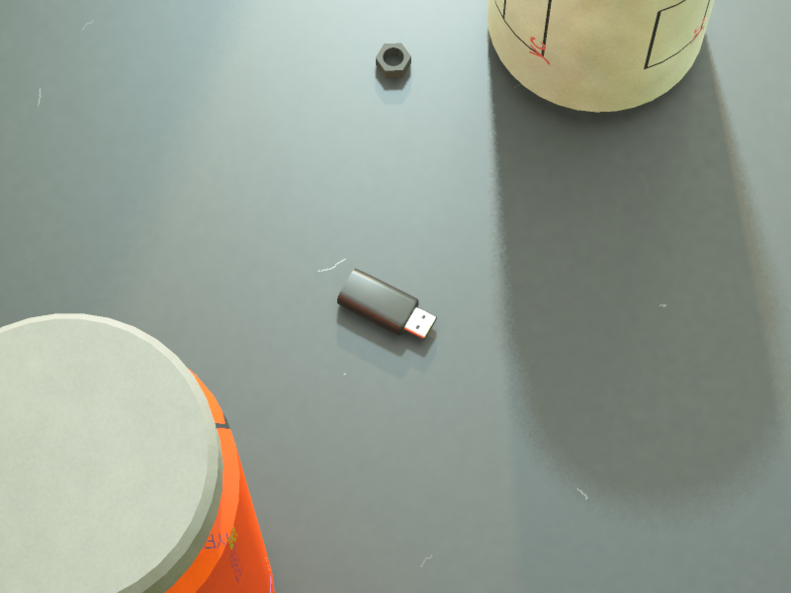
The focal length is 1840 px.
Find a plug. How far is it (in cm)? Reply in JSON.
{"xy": [385, 305], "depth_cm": 53.8}
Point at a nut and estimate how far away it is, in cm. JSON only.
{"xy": [391, 51], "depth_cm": 57.5}
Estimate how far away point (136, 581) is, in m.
0.371
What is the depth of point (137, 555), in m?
0.373
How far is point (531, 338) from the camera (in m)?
0.542
